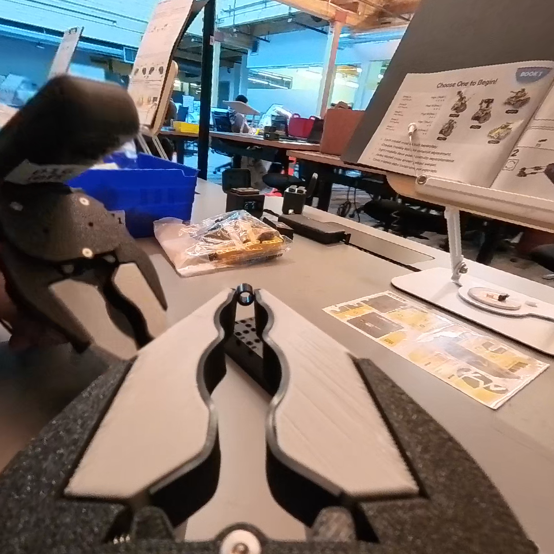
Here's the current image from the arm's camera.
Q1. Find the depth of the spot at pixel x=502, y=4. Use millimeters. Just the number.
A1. 471

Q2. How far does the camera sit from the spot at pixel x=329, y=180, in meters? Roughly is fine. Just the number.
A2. 2.54

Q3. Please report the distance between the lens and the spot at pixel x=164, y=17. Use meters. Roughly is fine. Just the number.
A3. 1.37

